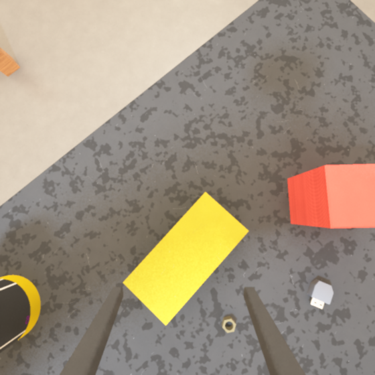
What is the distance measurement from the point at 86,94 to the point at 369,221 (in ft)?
4.403

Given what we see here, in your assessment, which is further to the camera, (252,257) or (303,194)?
(252,257)

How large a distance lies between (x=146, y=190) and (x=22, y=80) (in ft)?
4.681

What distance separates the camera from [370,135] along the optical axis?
9.97 inches

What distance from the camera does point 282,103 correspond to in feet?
0.855

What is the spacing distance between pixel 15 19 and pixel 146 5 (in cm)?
76.4

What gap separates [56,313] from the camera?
23.9 centimetres

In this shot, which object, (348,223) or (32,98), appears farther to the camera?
(32,98)

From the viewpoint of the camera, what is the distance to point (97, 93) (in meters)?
1.181

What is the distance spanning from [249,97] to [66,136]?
1165 millimetres

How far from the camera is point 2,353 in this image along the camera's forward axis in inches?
9.25

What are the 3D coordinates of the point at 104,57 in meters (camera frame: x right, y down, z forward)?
(-0.464, -0.731, 1.206)

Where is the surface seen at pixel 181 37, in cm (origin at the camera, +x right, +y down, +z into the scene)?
(-3.2, -84.6, 120.8)

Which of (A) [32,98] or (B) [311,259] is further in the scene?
(A) [32,98]

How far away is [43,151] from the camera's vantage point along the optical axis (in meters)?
1.150

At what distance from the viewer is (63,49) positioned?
1.218 m

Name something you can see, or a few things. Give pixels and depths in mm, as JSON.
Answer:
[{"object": "nut", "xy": [228, 328], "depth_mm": 229}, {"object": "block", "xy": [185, 258], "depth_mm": 211}, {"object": "plug", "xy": [320, 293], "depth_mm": 225}]

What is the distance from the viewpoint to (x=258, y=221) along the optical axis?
245mm
